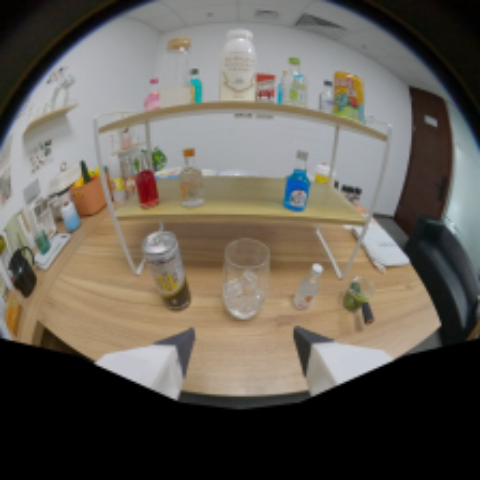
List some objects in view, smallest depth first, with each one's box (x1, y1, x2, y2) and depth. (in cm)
silver beverage can: [141, 231, 191, 311]; 23.6 cm
white bottle: [319, 81, 334, 114]; 25.5 cm
small clear bottle: [180, 148, 204, 208]; 27.5 cm
red liquid bottle: [135, 156, 159, 208]; 27.6 cm
blue liquid bottle: [283, 150, 311, 212]; 27.8 cm
white bottle: [294, 264, 324, 309]; 29.7 cm
clear drinking glass: [223, 238, 270, 319]; 30.3 cm
small green glass cup: [341, 276, 375, 313]; 30.4 cm
two-tier wooden shelf: [94, 101, 392, 279]; 33.0 cm
white bottle: [109, 154, 126, 201]; 68.2 cm

